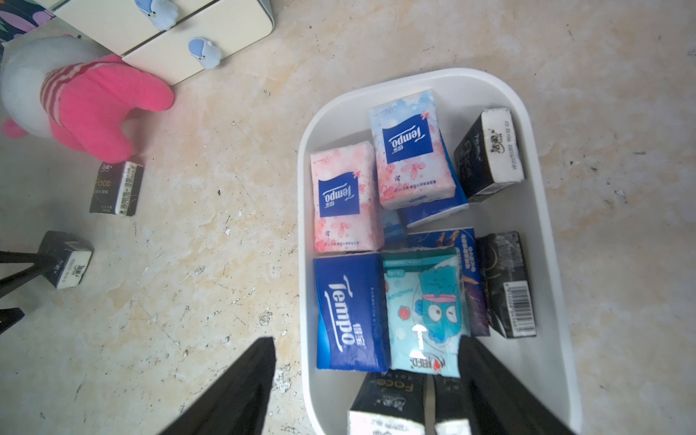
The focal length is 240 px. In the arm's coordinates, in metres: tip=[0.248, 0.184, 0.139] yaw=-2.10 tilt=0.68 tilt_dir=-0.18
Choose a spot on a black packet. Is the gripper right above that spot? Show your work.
Black packet: at (501, 256)
Going straight down, the gripper lands at: (386, 312)
Error right in the picture ≈ 0.074 m
Error up in the picture ≈ 0.035 m
Picture right, in the arm's axes = (cos(yaw), sin(yaw)) = (cos(-2.10), sin(-2.10)) = (-0.505, -0.863)
Picture up, in the arm's axes = (-sin(yaw), cos(yaw)) = (0.863, -0.505)
Move = error right · picture right + error up · picture up = 0.074 · (-0.505, -0.863) + 0.035 · (0.863, -0.505) = (-0.007, -0.082) m
Target = tip + move = (0.248, 0.184) + (-0.007, -0.082) = (0.241, 0.102) m
Distance to move = √((-0.007)² + (-0.082)²) = 0.082 m
Lined up (within 0.02 m)? 0.082 ≥ 0.02, so no
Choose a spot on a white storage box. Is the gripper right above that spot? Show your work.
White storage box: at (469, 91)
Going straight down, the gripper lands at: (386, 312)
Error right in the picture ≈ 0.062 m
Error up in the picture ≈ 0.146 m
Picture right, in the arm's axes = (cos(yaw), sin(yaw)) = (cos(-2.10), sin(-2.10)) = (-0.505, -0.863)
Picture up, in the arm's axes = (-sin(yaw), cos(yaw)) = (0.863, -0.505)
Move = error right · picture right + error up · picture up = 0.062 · (-0.505, -0.863) + 0.146 · (0.863, -0.505) = (0.095, -0.127) m
Target = tip + move = (0.248, 0.184) + (0.095, -0.127) = (0.343, 0.057) m
Distance to move = √(0.095² + (-0.127)²) = 0.159 m
Lined up (within 0.02 m)? 0.159 ≥ 0.02, so no
